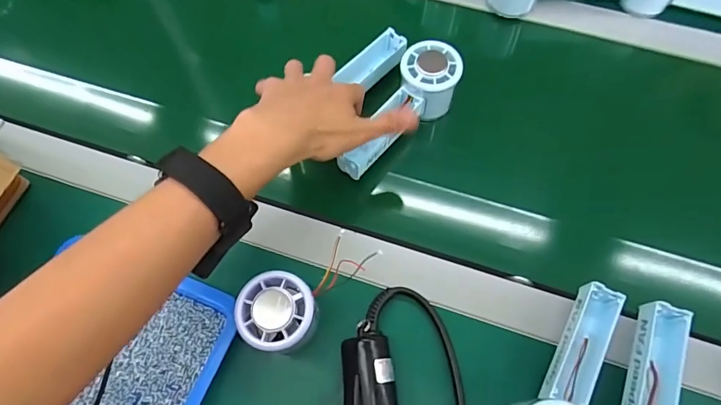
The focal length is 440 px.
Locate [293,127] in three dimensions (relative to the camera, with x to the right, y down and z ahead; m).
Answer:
(-0.047, -0.053, 0.312)

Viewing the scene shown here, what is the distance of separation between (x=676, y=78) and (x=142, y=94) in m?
1.20

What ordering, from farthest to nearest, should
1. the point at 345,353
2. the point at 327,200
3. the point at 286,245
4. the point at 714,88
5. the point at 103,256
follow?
the point at 714,88
the point at 327,200
the point at 286,245
the point at 345,353
the point at 103,256

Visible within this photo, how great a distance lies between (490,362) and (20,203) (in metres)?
0.47

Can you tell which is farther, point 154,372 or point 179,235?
point 154,372

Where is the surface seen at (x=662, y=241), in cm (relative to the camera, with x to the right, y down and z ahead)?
(80.8, 10.6, 117.9)

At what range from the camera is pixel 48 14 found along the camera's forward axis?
27.35 inches

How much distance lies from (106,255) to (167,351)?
15.3 cm

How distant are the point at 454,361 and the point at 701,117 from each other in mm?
1071

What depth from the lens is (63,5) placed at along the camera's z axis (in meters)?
0.71

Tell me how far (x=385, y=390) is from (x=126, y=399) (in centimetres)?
20.7

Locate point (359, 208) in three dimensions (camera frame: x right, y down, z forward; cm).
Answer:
(-0.1, 0.6, 47.8)

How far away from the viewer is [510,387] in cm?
36.4

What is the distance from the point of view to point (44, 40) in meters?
0.71

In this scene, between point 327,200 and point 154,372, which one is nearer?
point 154,372

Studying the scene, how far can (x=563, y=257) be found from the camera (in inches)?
49.90

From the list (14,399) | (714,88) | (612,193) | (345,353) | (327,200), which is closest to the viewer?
(14,399)

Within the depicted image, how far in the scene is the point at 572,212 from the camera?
1238 millimetres

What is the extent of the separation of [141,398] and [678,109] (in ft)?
4.15

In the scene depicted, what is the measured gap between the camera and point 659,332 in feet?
1.16

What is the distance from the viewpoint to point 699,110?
104.8 centimetres

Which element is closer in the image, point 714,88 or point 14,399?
point 14,399

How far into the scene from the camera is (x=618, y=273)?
1.23m
